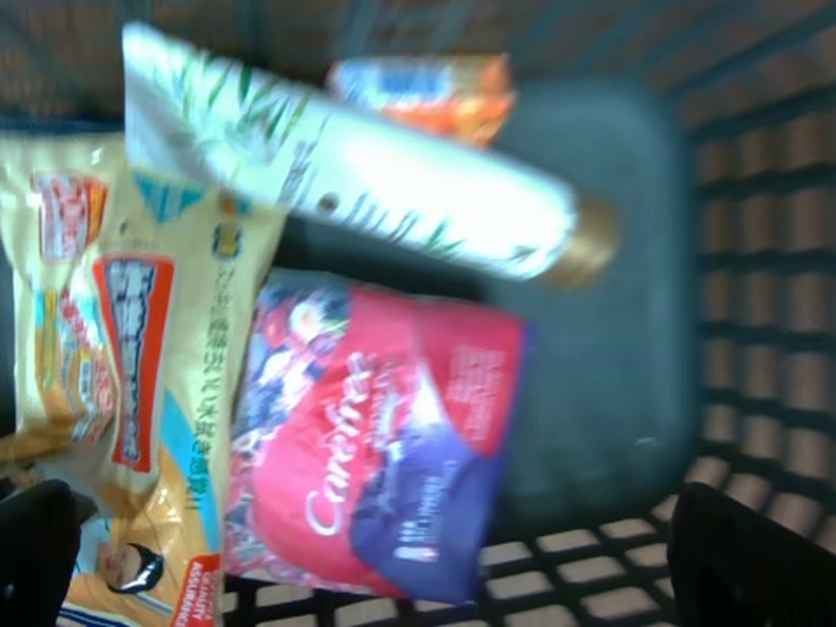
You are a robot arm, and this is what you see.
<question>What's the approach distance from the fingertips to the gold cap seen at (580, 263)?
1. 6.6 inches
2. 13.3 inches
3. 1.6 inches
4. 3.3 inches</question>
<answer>1. 6.6 inches</answer>
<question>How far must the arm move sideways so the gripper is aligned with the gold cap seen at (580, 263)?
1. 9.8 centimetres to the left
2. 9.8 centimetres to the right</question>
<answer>2. 9.8 centimetres to the right</answer>
